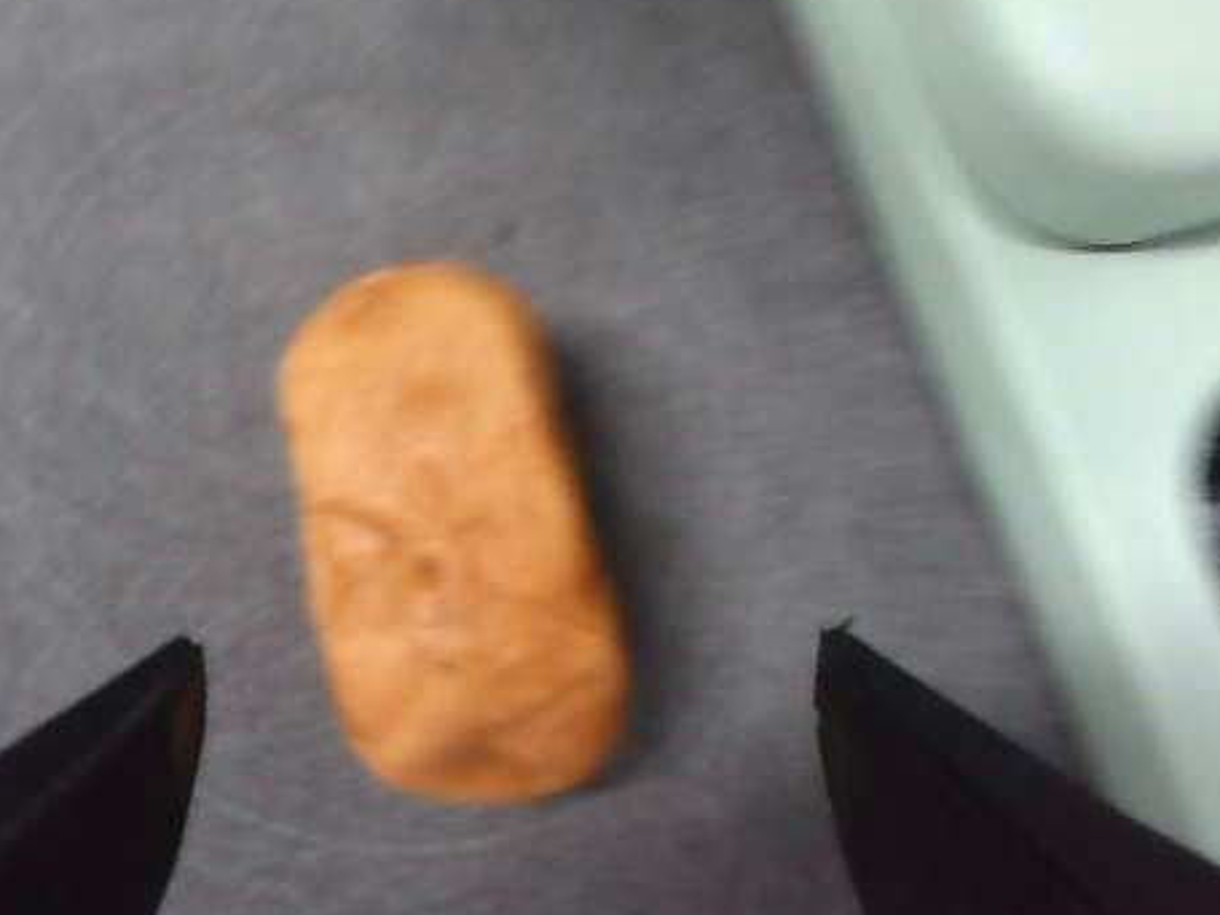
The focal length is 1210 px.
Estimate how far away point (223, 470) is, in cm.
23.6
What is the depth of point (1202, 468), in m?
0.187
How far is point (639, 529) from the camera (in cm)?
23.7
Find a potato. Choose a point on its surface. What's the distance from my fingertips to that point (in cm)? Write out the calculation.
Where the fingertips would meet: pixel (519, 675), depth ~ 12.3 cm
Potato: pixel (449, 524), depth ~ 19.2 cm
Forward = object depth - fingertip depth = 19.2 - 12.3 = 6.9 cm
Right of the fingertips ~ -1.1 cm
Down from the fingertips ~ -0.7 cm
Distance = sqrt(forward**2 + right**2 + down**2) = sqrt(6.9**2 + (-1.1)**2 + (-0.7)**2) = 7.0 cm
